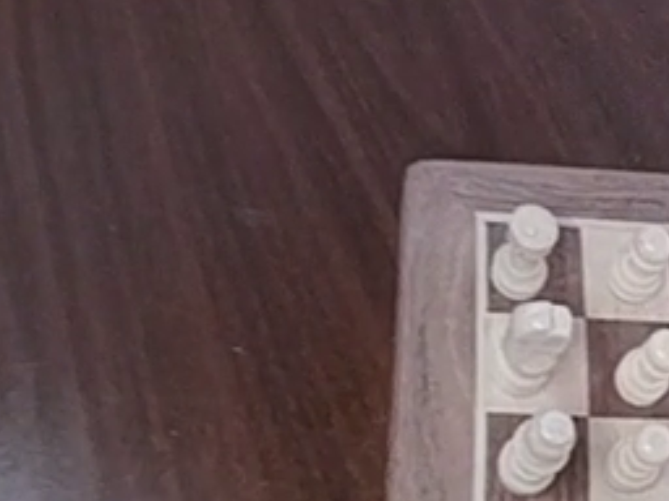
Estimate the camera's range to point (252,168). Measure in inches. The camera is 12.3in from point (252,168).
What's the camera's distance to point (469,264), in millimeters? Estimated at 266mm.
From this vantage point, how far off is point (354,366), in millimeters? 277mm from the camera.
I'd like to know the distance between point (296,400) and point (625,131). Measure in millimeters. It comes to 159mm.
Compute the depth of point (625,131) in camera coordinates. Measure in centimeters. I'd estimate 31.9cm.
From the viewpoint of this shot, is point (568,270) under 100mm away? No
